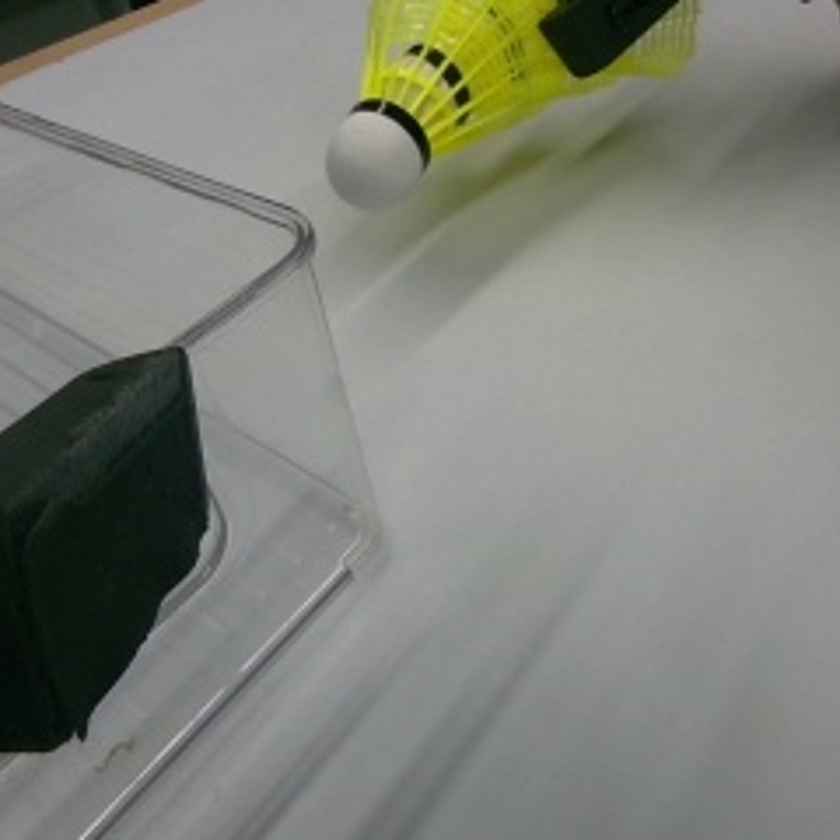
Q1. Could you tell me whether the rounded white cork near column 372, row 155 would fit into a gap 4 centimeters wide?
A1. Yes

